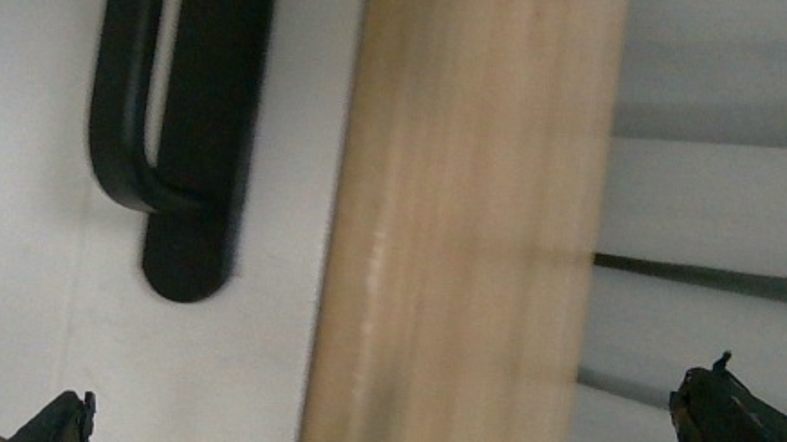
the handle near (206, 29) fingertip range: 9.9 centimeters
